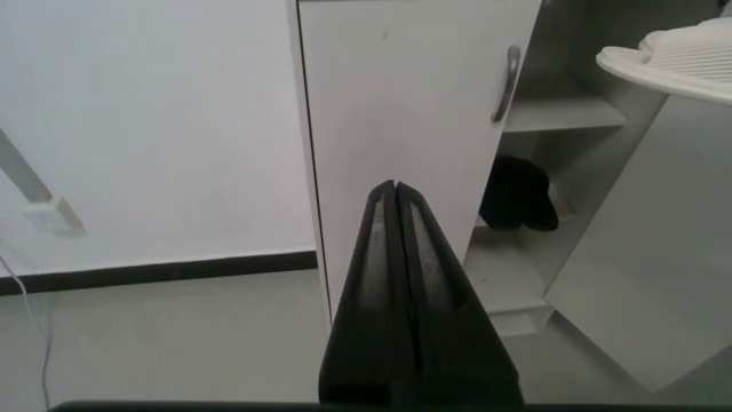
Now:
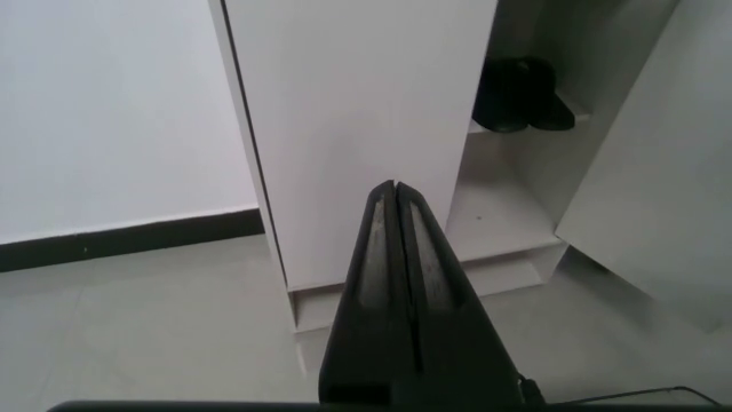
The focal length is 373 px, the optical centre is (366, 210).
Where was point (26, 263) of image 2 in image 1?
[135, 281]
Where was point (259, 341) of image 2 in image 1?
[304, 360]
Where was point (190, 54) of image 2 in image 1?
[271, 150]
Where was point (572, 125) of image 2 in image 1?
[556, 227]
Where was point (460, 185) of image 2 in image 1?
[472, 247]
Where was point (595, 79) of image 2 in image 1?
[580, 190]
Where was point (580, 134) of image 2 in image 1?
[565, 228]
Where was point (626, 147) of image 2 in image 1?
[597, 248]
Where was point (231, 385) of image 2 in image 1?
[283, 392]
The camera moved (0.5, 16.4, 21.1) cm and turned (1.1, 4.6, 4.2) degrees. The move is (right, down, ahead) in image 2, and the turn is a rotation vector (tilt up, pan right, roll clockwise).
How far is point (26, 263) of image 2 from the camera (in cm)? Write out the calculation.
Match in image 1: (135, 281)
Lens distortion: small
Corrected for the turn = (135, 281) rotated by (-1.1, -4.6, -4.2) degrees = (97, 311)
Shift in x = 97 − 26 = 71 px
Pixels from centre = 97 − 366 = -269 px
Depth = (focal length × move right − pixels from centre × move ahead) ÷ shift = (373 × 0.5 − (-269) × 21.1) ÷ 71 = (186.5 − (-5675.9)) ÷ 71 = 5862.4 ÷ 71 = 82.6 cm
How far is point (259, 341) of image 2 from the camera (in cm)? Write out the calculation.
Match in image 1: (304, 360)
Lens distortion: small
Corrected for the turn = (304, 360) rotated by (-1.1, -4.6, -4.2) degrees = (284, 376)
Shift in y = 376 − 341 = 35 px
Pixels from centre = 376 − 210 = 166 px
Depth = (focal length × move down − pixels from centre × move ahead) ÷ shift = (373 × 16.4 − 166 × 21.1) ÷ 35 = (6117.2 − 3502.6) ÷ 35 = 2614.6 ÷ 35 = 74.7 cm
